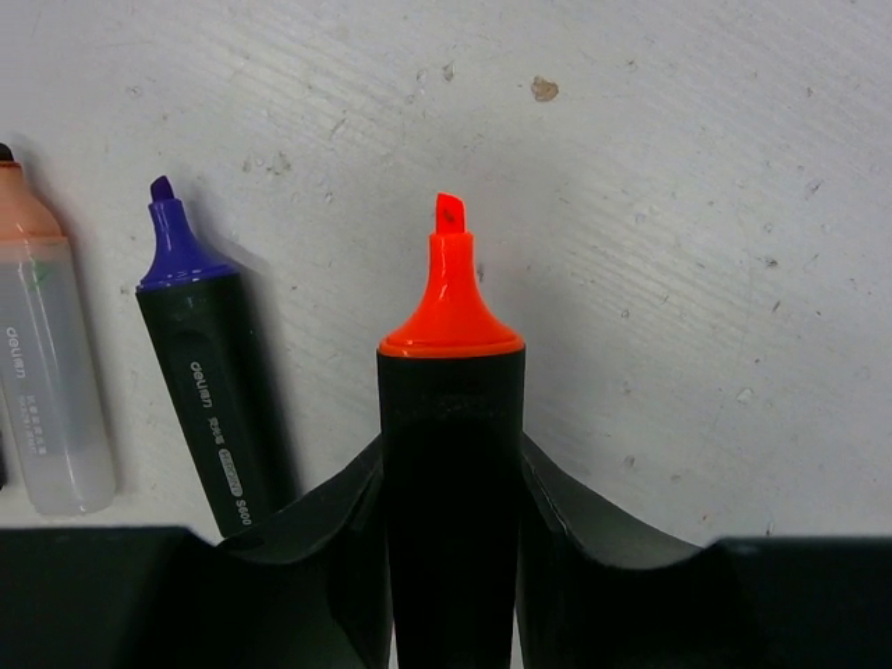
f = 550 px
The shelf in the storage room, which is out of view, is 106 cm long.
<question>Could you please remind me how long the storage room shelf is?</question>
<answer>The storage room shelf is 106 cm long.</answer>
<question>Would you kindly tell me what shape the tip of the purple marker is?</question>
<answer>A slanted chisel shape</answer>
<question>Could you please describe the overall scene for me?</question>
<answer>A dark gripper holds an uncapped marker with a bright orange-red top and a black body over a scuffed, pale surface. To the left lie a dark marker with a purple top and a translucent marker with an orange top, with a bit of another dark object at the edge.</answer>
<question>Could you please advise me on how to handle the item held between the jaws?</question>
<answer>Keep a steady, gentle grip on its body and avoid touching the exposed tip, which could leave ink marks.</answer>
